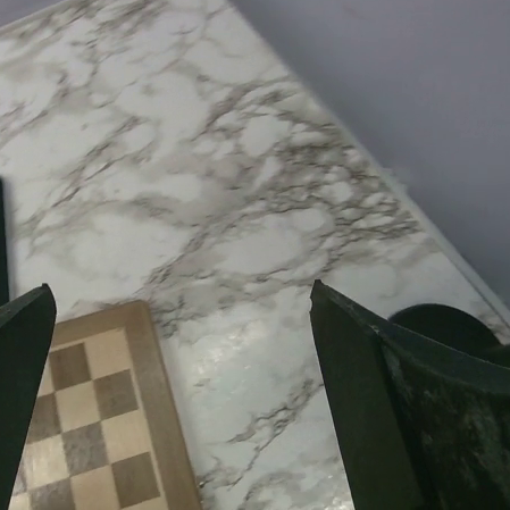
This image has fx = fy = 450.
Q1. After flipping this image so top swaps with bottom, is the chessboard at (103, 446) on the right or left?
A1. left

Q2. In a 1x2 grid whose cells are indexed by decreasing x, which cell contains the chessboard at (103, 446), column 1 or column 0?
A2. column 1

